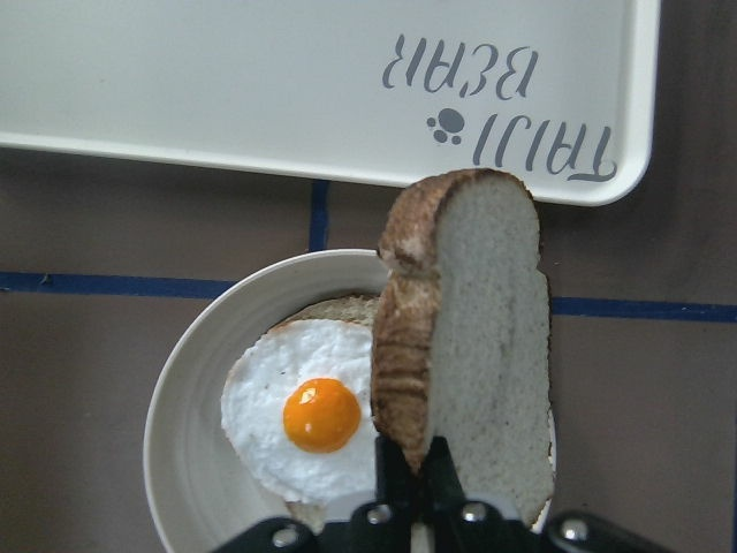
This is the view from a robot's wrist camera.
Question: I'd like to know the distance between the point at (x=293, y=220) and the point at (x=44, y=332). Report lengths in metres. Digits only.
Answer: 0.139

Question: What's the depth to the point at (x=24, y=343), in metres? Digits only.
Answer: 0.271

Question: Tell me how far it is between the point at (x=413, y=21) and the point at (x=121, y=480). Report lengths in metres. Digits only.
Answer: 0.288

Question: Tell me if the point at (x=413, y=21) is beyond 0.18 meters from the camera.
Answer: Yep

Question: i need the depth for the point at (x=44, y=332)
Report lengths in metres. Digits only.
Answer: 0.272

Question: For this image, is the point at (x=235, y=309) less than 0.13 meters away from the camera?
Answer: Nope

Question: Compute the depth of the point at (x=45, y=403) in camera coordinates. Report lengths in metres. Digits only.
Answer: 0.272

